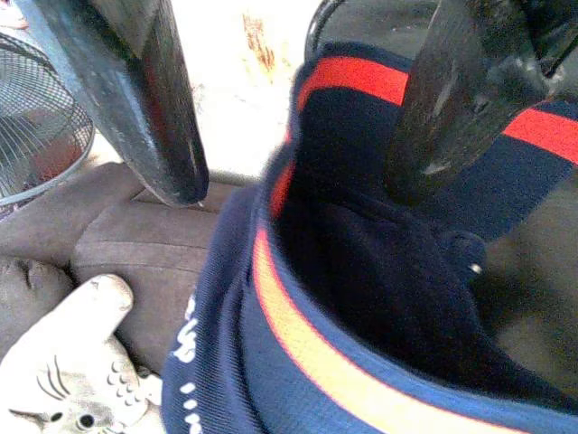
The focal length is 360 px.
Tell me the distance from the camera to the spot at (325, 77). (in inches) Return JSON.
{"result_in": 3.8}
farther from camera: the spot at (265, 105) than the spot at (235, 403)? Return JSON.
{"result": true}
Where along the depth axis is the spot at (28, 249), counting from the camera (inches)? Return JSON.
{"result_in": 25.2}
